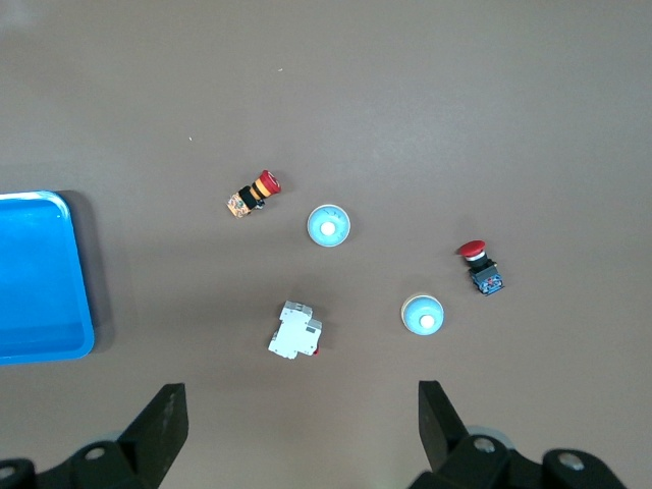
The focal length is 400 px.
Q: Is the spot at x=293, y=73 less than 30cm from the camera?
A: no
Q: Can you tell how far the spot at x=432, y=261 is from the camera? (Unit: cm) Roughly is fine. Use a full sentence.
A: From where the picture was taken, the spot at x=432, y=261 is about 61cm away.
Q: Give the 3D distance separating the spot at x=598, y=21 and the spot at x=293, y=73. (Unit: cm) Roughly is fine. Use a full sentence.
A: Between the spot at x=598, y=21 and the spot at x=293, y=73, the distance is 43cm.
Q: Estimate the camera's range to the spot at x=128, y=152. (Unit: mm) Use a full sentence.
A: The camera is separated from the spot at x=128, y=152 by 591mm.
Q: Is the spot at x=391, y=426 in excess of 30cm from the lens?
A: yes
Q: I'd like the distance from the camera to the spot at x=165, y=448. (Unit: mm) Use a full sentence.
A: From the lens, the spot at x=165, y=448 is about 131mm away.
